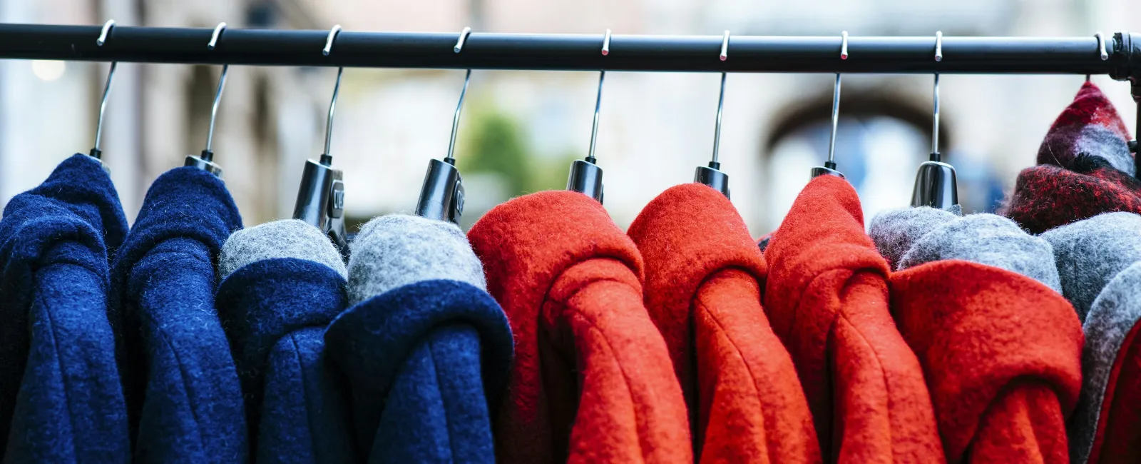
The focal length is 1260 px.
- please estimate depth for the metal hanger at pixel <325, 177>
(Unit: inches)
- 35.8 inches
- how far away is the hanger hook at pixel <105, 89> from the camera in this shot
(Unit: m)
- 0.937 metres
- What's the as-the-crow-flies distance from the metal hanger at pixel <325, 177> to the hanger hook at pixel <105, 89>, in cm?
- 18.4 centimetres
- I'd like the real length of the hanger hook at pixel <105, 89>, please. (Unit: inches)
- 4.0 inches
